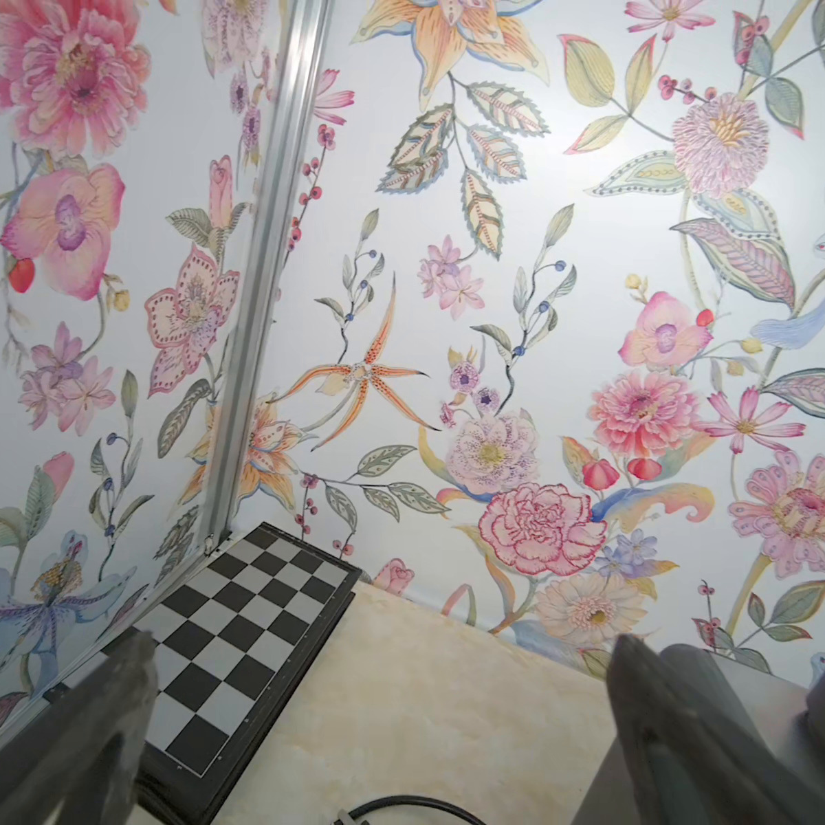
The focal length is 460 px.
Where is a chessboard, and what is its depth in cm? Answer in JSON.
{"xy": [242, 625], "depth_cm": 47.8}
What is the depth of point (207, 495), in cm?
65.8
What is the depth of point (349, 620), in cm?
58.5
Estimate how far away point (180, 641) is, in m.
0.442
